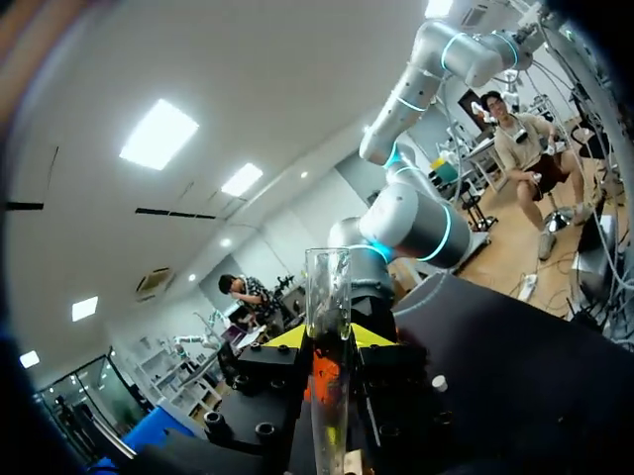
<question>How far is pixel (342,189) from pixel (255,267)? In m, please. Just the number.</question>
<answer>3.04</answer>
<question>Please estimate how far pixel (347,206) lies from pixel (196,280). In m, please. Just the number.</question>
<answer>4.52</answer>
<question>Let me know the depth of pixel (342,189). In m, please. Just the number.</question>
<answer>5.19</answer>
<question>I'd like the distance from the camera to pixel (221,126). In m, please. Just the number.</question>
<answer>1.68</answer>
